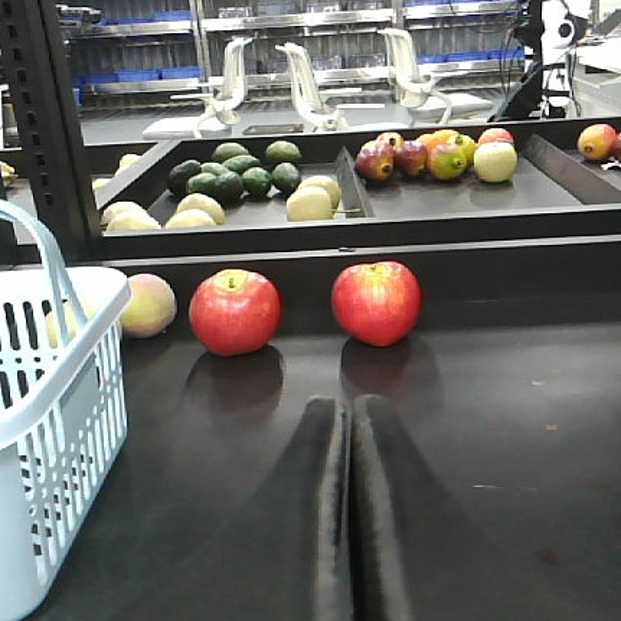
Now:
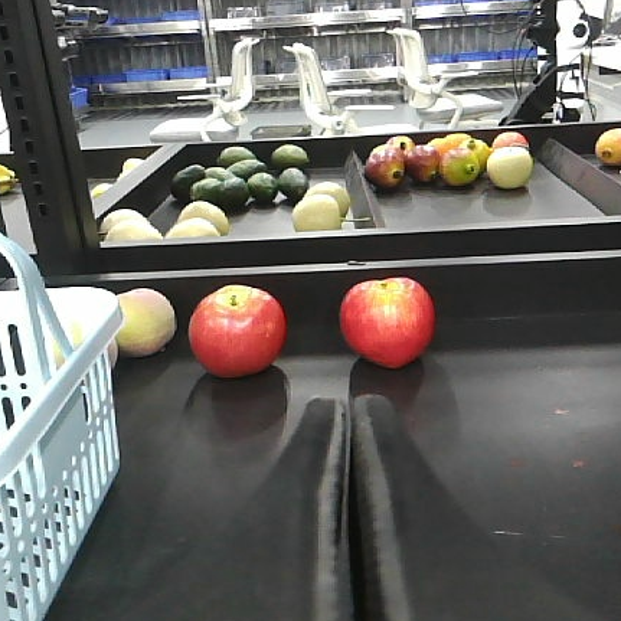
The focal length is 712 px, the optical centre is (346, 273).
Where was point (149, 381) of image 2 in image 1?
[152, 359]
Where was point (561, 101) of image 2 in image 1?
[547, 99]
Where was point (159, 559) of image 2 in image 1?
[166, 512]
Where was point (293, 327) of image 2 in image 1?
[287, 309]
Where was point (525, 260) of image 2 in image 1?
[506, 245]
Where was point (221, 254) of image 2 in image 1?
[218, 242]
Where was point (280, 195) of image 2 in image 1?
[273, 188]
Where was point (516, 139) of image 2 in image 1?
[501, 134]
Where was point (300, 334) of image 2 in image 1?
[294, 315]
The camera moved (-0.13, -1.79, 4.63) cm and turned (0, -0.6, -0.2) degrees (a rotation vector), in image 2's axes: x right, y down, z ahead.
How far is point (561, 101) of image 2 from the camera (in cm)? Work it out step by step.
In image 1: (547, 99)
Lens distortion: small
With the camera's turn undone = (547, 99) rotated by (0, 0.6, 0.2) degrees = (556, 99)
Shift in x = 556 - 561 = -5 px, too small to triangulate
Depth by eye ≈ 222.0 cm
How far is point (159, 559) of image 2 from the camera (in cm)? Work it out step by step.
In image 1: (166, 512)
Lens distortion: small
With the camera's turn undone = (166, 512) rotated by (0, 0.6, 0.2) degrees = (173, 511)
Shift in y = 511 - 559 = -48 px
Pixels from centre = 511 - 273 = 238 px
Depth = (focal length · move down - pixels from centre · move ahead) / shift = (712 · (-1.79) - 238 · 4.63) / (-48) = (-1274.48 - 1101.94) / (-48) = -2376.42 / (-48) = 49.5 cm
